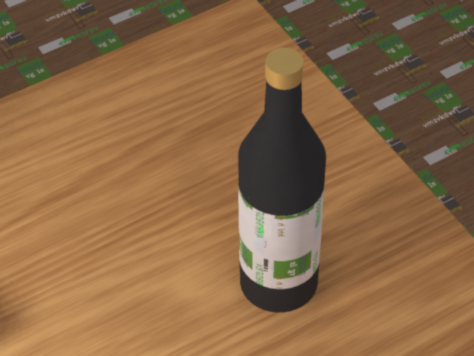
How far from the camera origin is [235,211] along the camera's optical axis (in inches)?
51.71

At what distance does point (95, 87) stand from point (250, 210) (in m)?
0.36

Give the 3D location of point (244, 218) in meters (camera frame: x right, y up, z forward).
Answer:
(0.007, -0.036, 1.151)

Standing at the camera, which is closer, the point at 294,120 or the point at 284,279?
the point at 294,120

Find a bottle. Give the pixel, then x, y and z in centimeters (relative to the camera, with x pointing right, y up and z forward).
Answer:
(281, 194), at (3.7, -1.4, 109.6)

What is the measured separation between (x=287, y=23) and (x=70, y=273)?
1.55 meters

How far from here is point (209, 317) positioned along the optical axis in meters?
1.23

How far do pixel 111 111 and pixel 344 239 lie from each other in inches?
11.78

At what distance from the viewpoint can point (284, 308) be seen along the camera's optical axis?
4.035ft

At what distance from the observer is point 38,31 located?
8.950ft

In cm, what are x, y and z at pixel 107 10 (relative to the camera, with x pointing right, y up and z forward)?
(-27.6, 35.6, 276.6)

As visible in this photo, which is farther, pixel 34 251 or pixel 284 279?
pixel 34 251

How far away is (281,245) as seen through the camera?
1152mm

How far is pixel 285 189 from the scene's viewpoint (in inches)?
42.95

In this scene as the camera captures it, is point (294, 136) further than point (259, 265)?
No

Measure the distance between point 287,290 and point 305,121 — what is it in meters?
0.20

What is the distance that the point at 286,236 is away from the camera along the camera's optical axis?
1.14m

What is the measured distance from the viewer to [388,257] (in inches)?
50.17
